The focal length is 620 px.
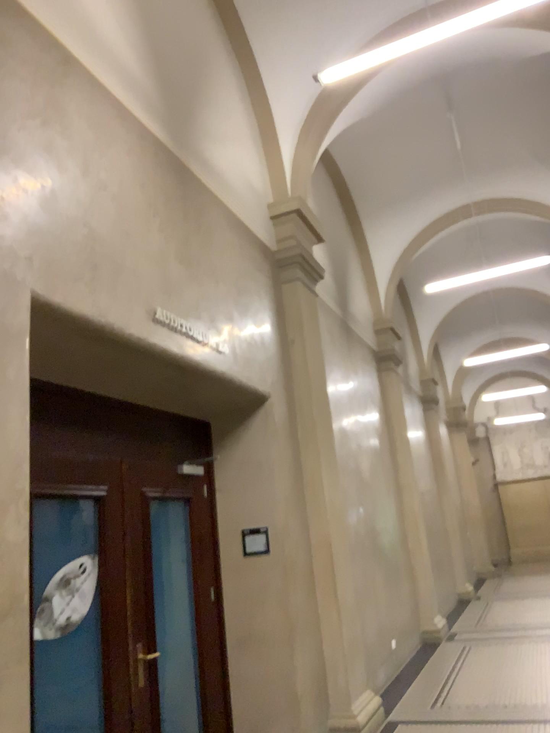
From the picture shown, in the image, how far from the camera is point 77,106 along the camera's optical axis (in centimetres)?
327

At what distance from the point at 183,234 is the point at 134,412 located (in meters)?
1.24

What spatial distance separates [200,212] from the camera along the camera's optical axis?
4570 mm

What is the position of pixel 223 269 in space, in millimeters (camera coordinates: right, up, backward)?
(-409, 741, -4801)

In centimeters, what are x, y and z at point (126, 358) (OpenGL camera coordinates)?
(-84, 4, -348)

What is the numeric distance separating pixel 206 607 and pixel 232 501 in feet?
2.65

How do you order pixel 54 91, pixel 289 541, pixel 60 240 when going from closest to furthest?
pixel 60 240, pixel 54 91, pixel 289 541

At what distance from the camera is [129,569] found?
12.3ft

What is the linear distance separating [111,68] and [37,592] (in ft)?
9.73

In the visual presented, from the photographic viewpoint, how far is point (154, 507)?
13.4 ft

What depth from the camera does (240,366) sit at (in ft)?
15.4

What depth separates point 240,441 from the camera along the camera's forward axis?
497 cm

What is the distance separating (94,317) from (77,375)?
533 mm

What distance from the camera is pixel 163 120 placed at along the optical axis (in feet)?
14.0

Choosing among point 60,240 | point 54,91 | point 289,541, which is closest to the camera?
point 60,240

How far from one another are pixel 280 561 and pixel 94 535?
171 centimetres

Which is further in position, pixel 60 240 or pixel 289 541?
pixel 289 541

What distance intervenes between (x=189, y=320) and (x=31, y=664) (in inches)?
82.9

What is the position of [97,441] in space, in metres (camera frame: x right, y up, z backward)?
(-1.08, -0.46, -3.74)

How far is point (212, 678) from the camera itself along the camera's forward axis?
4285 millimetres

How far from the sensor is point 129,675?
358 centimetres
